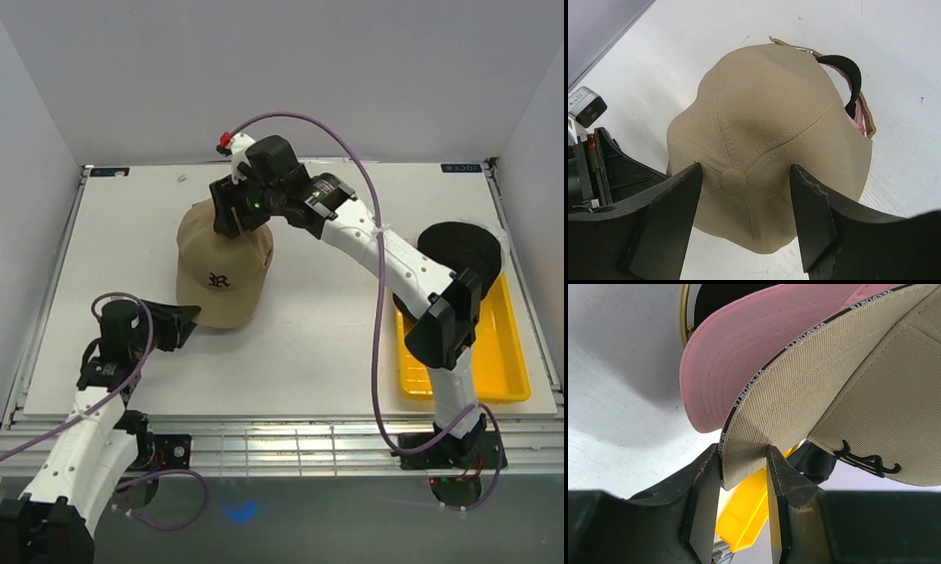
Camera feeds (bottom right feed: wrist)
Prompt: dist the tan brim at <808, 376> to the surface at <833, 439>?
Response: The direct distance between the tan brim at <808, 376> and the surface at <833, 439> works out to 6.8 centimeters.

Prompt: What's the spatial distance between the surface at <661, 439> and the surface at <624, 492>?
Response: The estimated distance from the surface at <624, 492> to the surface at <661, 439> is 5.9 centimeters.

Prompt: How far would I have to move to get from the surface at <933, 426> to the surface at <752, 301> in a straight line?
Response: The straight-line distance between the surface at <933, 426> and the surface at <752, 301> is 13.0 centimeters.

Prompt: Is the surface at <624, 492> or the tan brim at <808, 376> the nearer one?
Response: Between the surface at <624, 492> and the tan brim at <808, 376>, the one that comes first in depth is the tan brim at <808, 376>.

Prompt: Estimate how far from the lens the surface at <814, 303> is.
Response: From where the picture was taken, the surface at <814, 303> is about 14.4 centimeters away.

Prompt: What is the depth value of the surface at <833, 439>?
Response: The range from the camera to the surface at <833, 439> is 17.9 centimeters.

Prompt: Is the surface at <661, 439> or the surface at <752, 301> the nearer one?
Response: The surface at <661, 439> and the surface at <752, 301> differ in depth, and the closer of them is the surface at <752, 301>.

